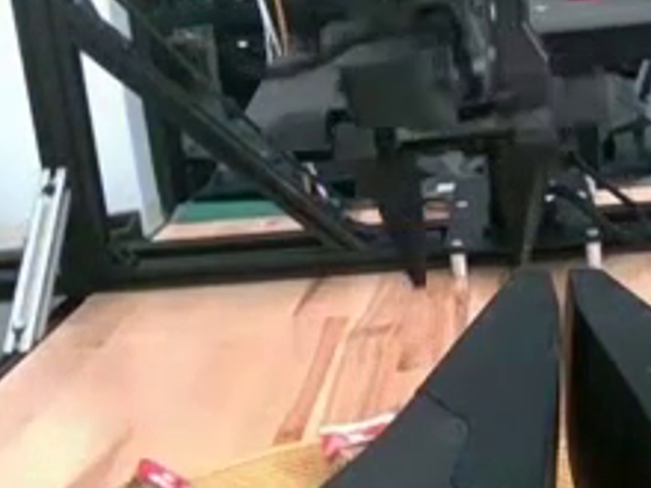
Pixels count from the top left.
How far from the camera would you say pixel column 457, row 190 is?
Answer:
The camera is 81.3 cm from pixel column 457, row 190.
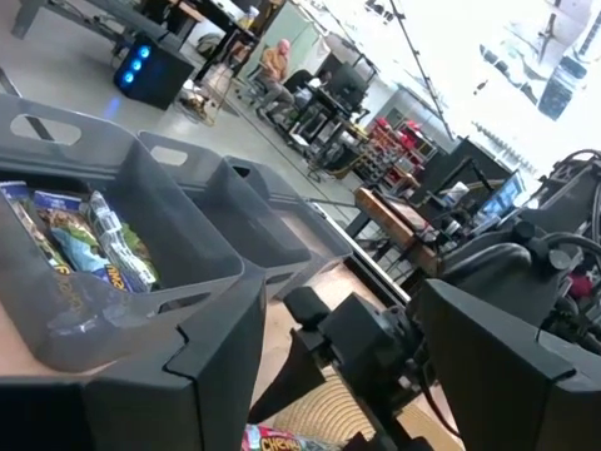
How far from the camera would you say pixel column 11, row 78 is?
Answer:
The camera is 235.2 cm from pixel column 11, row 78.
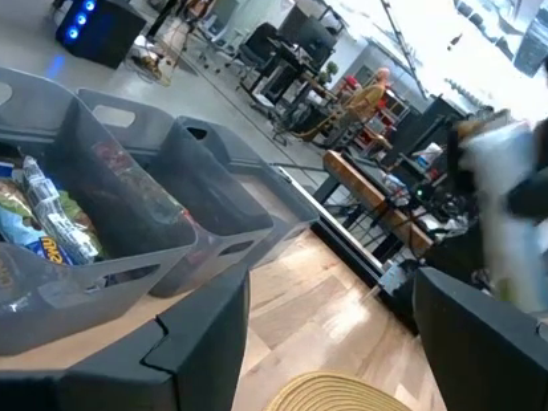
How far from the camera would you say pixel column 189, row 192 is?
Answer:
The camera is 50.4 cm from pixel column 189, row 192.
